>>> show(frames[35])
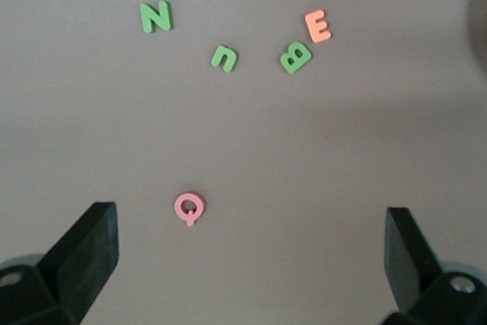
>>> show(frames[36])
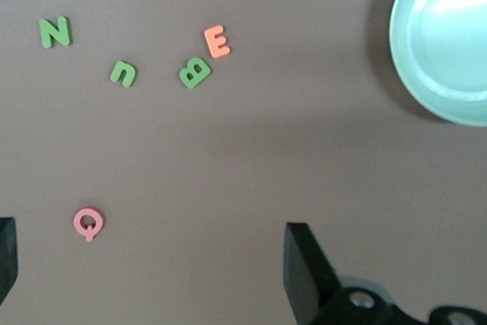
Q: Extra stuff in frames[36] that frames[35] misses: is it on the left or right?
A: right
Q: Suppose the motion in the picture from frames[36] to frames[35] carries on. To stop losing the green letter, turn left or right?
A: right
